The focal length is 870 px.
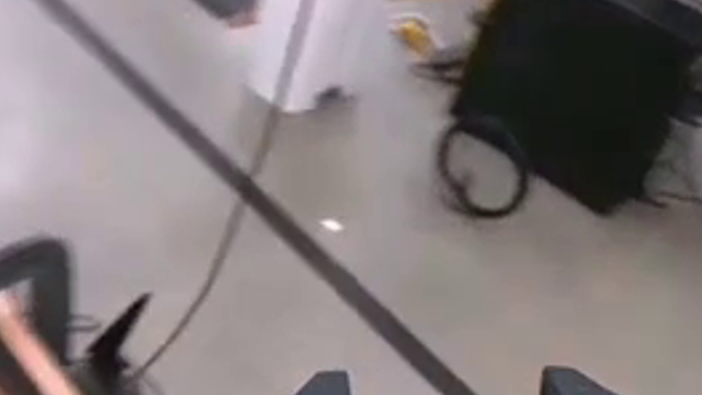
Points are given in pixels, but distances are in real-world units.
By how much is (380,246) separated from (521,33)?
2.377 feet

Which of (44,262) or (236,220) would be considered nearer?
(44,262)

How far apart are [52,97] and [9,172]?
346 millimetres

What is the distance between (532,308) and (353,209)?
0.52 m

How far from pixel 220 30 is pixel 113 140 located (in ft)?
2.32

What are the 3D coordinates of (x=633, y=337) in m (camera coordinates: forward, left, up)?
(2.100, -0.701, -0.347)

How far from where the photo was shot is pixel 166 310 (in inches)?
71.41

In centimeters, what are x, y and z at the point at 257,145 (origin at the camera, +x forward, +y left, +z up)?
(236.4, 24.9, 13.7)

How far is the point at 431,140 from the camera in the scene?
259.0cm

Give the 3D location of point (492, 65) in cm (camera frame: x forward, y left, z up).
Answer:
(244.5, -39.9, 36.6)

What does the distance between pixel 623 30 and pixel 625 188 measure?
0.45 metres

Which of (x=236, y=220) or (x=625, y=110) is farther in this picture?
(x=625, y=110)

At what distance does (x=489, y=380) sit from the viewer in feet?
6.13

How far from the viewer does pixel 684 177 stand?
2755 mm

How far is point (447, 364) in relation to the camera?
6.155ft

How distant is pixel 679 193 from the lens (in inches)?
104.98

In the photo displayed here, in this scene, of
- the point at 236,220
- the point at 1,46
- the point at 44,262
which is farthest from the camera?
the point at 1,46

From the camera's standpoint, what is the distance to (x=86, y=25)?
2.65 m

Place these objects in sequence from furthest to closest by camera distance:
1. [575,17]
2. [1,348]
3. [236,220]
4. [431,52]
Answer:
[431,52] > [575,17] > [236,220] > [1,348]

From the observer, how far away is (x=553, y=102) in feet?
7.88

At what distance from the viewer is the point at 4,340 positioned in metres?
0.59

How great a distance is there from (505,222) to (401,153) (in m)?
0.36
